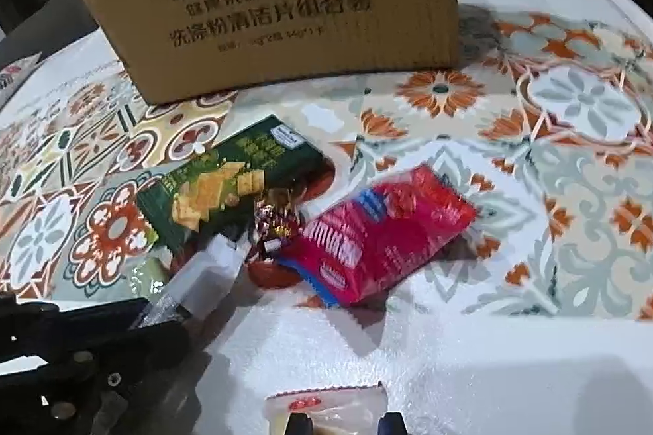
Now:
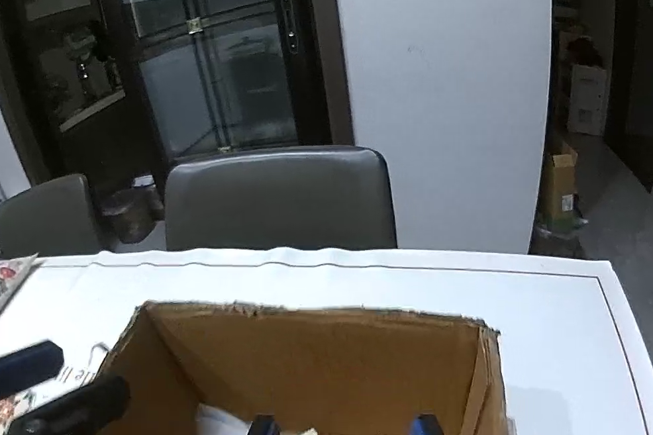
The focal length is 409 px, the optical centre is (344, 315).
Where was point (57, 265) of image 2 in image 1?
[61, 53]
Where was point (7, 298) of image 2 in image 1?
[13, 89]
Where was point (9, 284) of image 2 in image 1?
[15, 77]
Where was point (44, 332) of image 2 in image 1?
[51, 79]
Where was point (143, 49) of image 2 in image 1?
out of view
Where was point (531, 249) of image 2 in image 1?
hidden
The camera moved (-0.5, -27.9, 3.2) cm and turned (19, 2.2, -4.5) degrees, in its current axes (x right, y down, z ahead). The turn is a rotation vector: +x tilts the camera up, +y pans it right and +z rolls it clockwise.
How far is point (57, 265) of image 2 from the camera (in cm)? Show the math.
Same point in image 1: (61, 53)
Lens distortion: too large to triangulate
Estimated depth ~ 64.6 cm
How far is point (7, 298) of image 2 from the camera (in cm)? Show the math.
Same point in image 1: (13, 89)
Lens distortion: too large to triangulate
Estimated depth ~ 58.2 cm
